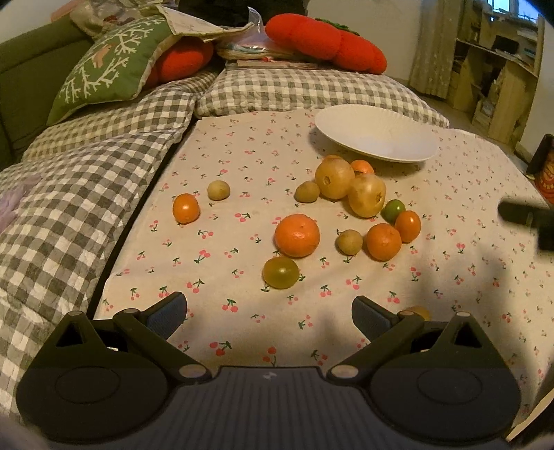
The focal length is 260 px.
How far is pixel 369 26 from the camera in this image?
5.198ft

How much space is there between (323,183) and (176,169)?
225 mm

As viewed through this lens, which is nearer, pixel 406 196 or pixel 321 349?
pixel 321 349

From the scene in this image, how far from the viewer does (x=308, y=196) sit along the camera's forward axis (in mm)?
298

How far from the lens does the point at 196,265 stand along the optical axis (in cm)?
25.0

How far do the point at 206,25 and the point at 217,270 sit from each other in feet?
2.205

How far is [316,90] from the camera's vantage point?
0.483 m

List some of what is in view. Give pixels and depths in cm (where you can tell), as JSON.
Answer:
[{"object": "fruits", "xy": [297, 236], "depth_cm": 23.7}, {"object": "cherry-print cloth", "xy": [242, 145], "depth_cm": 41.1}, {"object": "yellow fruit", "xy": [424, 315]}]

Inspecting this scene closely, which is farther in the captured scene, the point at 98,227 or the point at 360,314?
the point at 98,227

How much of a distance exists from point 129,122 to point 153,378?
0.514 metres

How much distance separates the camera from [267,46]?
1.959 ft

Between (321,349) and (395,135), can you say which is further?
(395,135)

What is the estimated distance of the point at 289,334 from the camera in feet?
0.648

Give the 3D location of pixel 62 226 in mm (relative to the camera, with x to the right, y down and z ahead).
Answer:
(-229, -12, 219)

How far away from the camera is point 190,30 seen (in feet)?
1.535

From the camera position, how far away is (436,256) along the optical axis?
243 mm

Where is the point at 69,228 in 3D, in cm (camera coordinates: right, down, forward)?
(-22.1, -1.0, 22.3)

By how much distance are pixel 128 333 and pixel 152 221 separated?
0.249 metres
